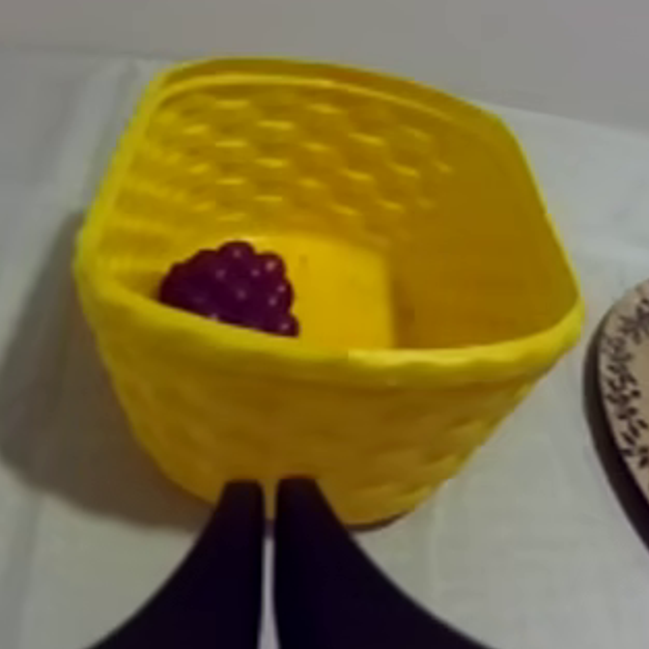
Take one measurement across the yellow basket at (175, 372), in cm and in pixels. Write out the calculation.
Actual size ≈ 18.5 cm
Edges: (75, 250), (580, 334)
Apparent size = sqrt((580 - 75)^2 + (334 - 250)^2) = 512 px
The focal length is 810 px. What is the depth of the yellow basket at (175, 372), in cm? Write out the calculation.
Depth = focal length * actual size / apparent size = 810 * 18.5 / 512 = 29.3 cm
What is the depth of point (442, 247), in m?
0.43
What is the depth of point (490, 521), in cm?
35.0
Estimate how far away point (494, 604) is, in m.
0.32
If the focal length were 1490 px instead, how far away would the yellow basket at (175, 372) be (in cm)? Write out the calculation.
Depth = focal length * actual size / apparent size = 1490 * 18.5 / 512 = 53.8 cm
